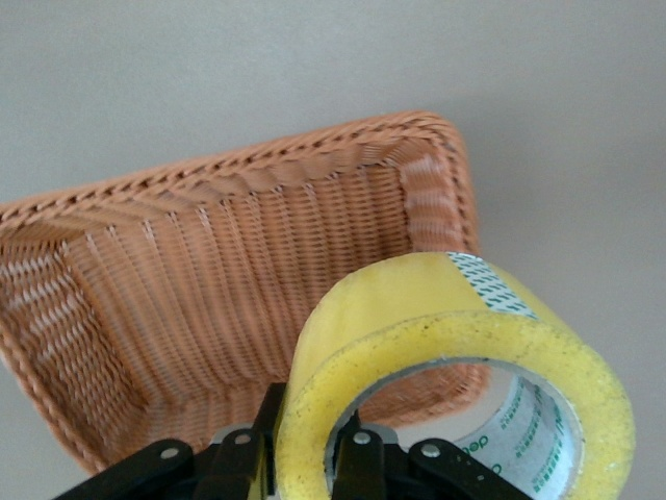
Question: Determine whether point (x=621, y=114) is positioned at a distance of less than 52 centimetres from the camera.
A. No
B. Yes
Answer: B.

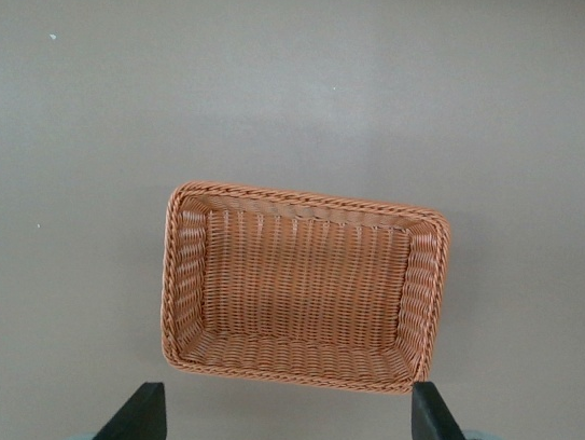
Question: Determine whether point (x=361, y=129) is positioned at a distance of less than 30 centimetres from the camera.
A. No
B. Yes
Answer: A.

